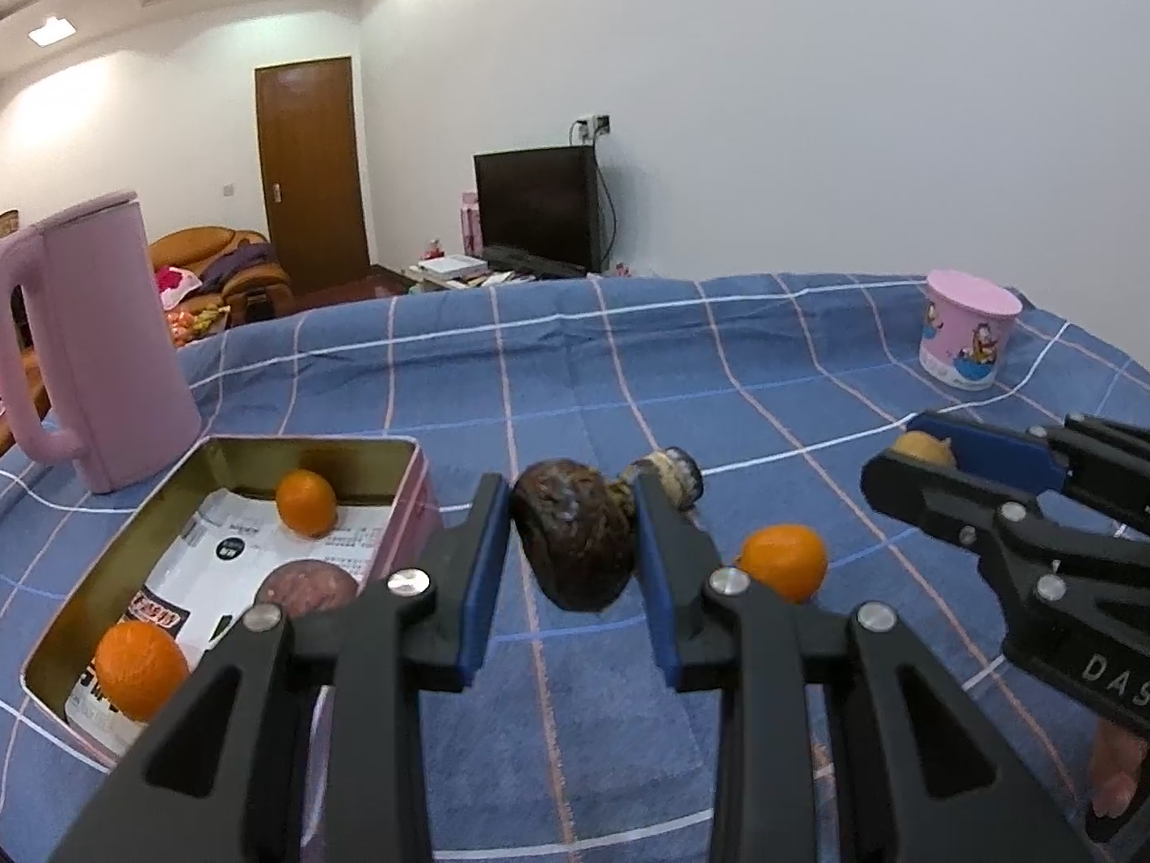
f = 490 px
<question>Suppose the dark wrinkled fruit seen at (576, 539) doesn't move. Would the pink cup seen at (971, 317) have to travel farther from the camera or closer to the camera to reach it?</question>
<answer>closer</answer>
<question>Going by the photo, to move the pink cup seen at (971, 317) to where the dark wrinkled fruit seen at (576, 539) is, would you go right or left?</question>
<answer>left</answer>
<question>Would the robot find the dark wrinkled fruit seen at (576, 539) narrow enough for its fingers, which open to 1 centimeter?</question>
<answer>No</answer>
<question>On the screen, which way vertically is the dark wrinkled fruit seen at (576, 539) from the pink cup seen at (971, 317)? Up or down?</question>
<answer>down</answer>
